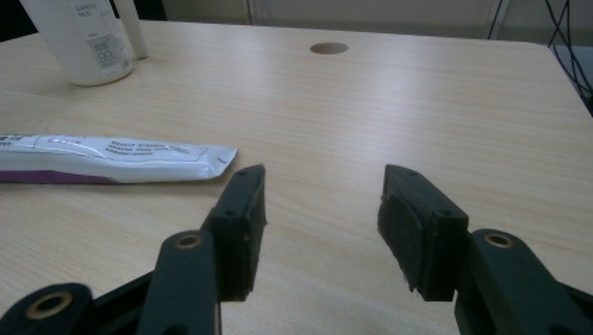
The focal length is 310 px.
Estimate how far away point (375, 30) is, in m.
1.506
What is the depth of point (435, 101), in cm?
26.7
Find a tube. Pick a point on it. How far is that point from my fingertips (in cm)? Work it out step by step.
Where the fingertips would meet: at (319, 185), depth ≈ 11.2 cm
Tube: at (105, 158), depth ≈ 18.9 cm
Forward = object depth − fingertip depth = 18.9 − 11.2 = 7.7 cm
Right of the fingertips ≈ -12.8 cm
Down from the fingertips ≈ -1.2 cm
Straight-line distance = √(forward² + right² + down²) = √(7.7² + (-12.8)² + (-1.2)²) = 15.0 cm
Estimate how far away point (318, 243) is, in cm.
15.7
